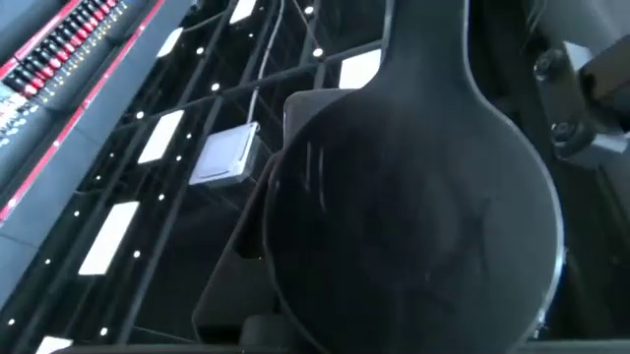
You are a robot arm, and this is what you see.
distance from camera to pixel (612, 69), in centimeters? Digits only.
20.4
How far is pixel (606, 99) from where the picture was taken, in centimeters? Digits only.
20.2
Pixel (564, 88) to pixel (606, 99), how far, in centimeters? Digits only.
2.8
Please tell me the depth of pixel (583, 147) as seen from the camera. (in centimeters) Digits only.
19.6
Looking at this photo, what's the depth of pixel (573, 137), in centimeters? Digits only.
20.2
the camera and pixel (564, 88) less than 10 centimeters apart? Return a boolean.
false
